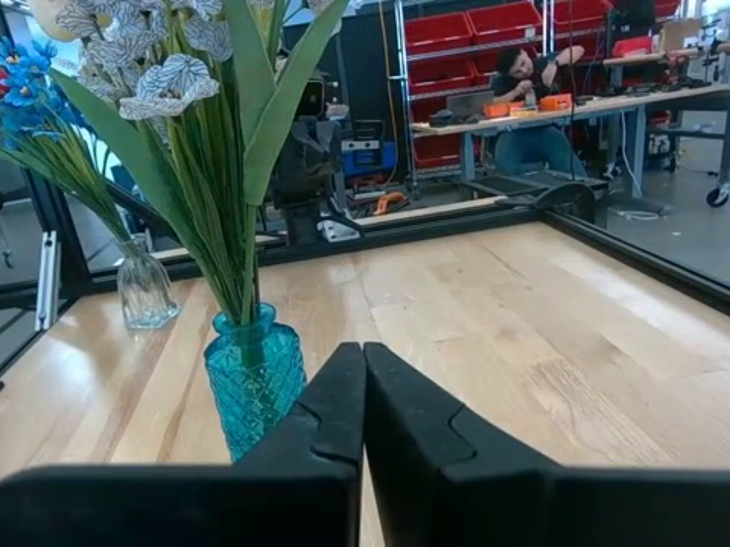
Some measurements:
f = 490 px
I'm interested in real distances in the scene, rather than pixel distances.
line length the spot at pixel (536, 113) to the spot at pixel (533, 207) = 2.631 m
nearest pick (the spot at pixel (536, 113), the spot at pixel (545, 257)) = the spot at pixel (545, 257)
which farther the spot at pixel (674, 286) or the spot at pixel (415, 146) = the spot at pixel (415, 146)
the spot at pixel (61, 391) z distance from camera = 0.461 m
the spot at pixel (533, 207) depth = 0.782 m
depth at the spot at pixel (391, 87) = 4.414 m
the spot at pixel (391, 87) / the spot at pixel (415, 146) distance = 1.038 m
